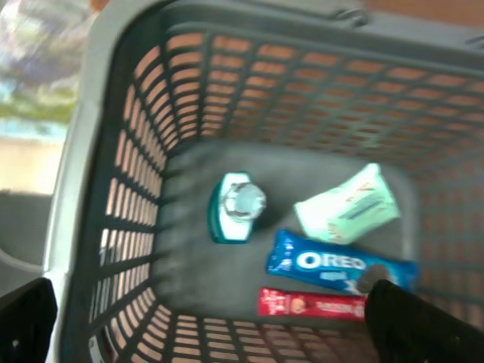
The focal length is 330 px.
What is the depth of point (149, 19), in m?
0.219
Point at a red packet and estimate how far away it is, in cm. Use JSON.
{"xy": [279, 303], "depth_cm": 41.7}
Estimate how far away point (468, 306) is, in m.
0.365
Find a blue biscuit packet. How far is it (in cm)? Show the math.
Location: (333, 266)
Opposite edges: (336, 289), (347, 247)
Size in pixels = √((347 − 336)² + (289 − 247)²) = 43 px
Actual size ≈ 5.6 cm
Distance = focal length × actual size / size in pixels = 330 × 5.6 / 43 = 43.0 cm
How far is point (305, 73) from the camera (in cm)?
28.2
